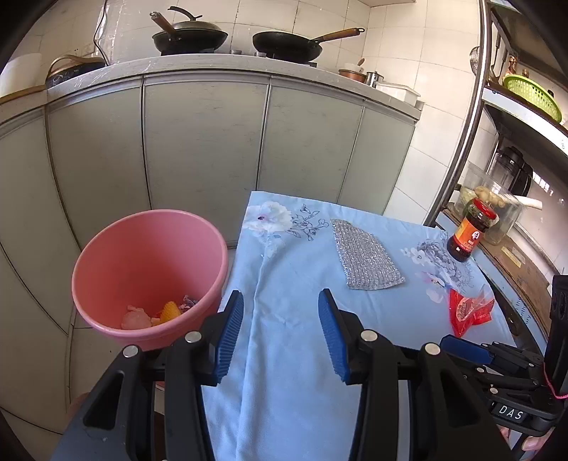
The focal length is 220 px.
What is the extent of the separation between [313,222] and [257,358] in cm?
24.0

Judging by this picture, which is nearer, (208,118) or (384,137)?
(208,118)

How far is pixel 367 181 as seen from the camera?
3.197ft

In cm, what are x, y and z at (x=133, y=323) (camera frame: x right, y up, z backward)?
(-25.4, -14.1, -29.1)

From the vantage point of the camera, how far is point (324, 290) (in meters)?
0.117

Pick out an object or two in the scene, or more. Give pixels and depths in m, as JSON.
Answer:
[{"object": "pink bucket", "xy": [149, 273], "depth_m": 0.350}, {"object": "pale pink crumpled scrap", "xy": [135, 316], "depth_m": 0.305}]

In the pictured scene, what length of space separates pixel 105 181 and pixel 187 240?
20.53 inches

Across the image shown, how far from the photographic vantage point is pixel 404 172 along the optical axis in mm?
988

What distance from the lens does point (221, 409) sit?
0.131 m

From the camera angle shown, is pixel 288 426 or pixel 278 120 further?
pixel 278 120

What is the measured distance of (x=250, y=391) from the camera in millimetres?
149

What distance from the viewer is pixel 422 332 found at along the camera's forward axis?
0.226 meters

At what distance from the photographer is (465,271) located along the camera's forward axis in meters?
0.342

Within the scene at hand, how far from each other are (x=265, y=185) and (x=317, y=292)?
618 mm

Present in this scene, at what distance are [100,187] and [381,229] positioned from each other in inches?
32.94

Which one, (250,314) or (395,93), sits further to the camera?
(395,93)

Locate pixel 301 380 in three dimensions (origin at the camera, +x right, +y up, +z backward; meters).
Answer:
(0.018, -0.127, -0.170)

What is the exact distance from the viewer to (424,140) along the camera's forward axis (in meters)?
0.828
